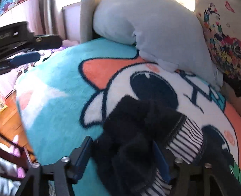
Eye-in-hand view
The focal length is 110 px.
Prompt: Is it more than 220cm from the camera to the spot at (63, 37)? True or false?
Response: false

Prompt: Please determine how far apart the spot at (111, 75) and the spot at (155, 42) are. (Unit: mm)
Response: 134

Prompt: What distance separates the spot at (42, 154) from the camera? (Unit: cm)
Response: 10.2

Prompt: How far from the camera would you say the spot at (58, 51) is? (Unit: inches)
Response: 26.4

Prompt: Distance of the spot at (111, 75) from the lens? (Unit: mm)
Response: 202

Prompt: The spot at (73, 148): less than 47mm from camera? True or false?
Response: false

